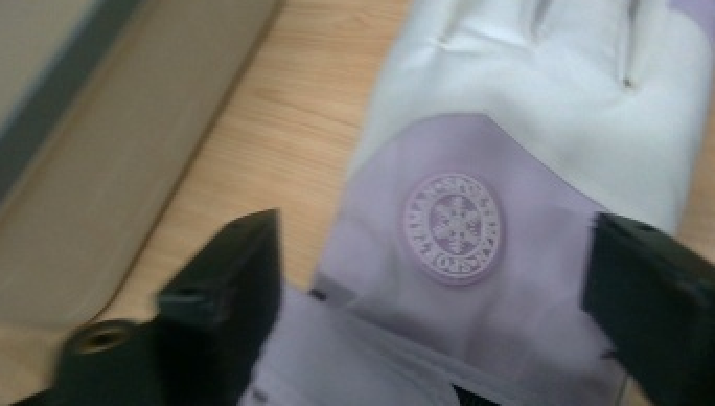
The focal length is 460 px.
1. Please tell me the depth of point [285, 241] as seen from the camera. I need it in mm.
Looks like 218 millimetres.
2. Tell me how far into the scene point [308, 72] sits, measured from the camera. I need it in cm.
I'd say 26.5 centimetres.
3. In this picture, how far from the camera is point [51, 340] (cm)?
Close to 23.6 centimetres.
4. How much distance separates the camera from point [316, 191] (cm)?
Approximately 22.5 centimetres.
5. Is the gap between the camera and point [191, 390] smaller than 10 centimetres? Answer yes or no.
Yes.
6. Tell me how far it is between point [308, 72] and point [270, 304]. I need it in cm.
They're about 19.7 centimetres apart.
